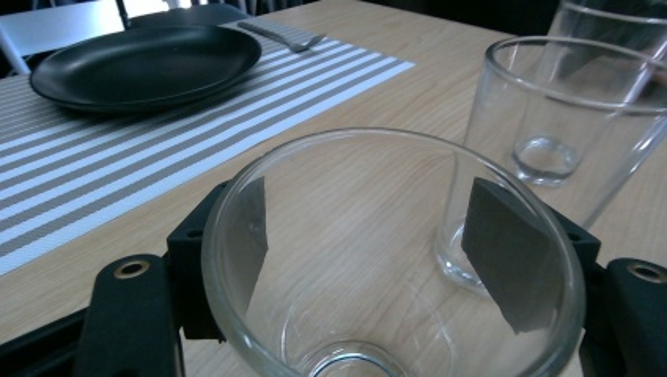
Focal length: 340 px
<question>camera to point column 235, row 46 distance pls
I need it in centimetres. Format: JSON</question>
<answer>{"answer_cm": 38.8}</answer>
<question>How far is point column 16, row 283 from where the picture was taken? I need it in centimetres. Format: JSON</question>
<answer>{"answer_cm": 17.8}</answer>
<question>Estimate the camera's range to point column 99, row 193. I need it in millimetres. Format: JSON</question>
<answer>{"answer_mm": 229}</answer>
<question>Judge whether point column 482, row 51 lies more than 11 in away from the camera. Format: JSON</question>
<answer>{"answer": true}</answer>
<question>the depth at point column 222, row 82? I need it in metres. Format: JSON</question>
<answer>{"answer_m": 0.299}</answer>
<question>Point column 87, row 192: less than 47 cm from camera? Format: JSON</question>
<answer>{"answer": true}</answer>
